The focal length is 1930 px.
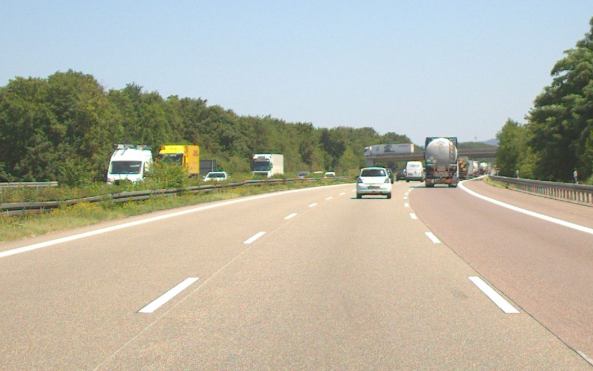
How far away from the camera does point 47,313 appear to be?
64.1 ft

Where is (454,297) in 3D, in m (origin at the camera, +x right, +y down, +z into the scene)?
(1.81, 1.27, 22.04)

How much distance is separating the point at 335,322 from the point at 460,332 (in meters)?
1.58

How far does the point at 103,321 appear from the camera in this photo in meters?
18.7

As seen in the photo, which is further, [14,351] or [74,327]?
[74,327]

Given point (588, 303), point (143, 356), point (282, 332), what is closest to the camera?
point (143, 356)

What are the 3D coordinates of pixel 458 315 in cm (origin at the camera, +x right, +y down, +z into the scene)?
(164, 131, 1946)

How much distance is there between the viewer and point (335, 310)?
65.6 feet

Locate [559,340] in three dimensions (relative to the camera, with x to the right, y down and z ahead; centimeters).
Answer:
(229, 134, 1675)

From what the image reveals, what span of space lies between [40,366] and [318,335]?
3.38 metres

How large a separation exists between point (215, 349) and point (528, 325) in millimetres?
3627

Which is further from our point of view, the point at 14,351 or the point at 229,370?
the point at 14,351

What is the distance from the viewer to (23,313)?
19.8 m

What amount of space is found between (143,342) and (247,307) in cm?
409

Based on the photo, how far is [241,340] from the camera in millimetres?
16713

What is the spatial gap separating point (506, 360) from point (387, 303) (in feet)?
19.4

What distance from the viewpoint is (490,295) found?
22.4 meters

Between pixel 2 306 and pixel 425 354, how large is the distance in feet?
21.6

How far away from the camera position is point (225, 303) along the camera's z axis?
68.3 ft

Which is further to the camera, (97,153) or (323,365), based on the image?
(97,153)

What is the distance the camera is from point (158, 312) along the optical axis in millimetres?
19787

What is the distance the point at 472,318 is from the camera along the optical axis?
19082 mm

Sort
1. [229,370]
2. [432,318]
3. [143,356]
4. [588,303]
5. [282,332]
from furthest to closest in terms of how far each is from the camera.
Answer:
[588,303]
[432,318]
[282,332]
[143,356]
[229,370]
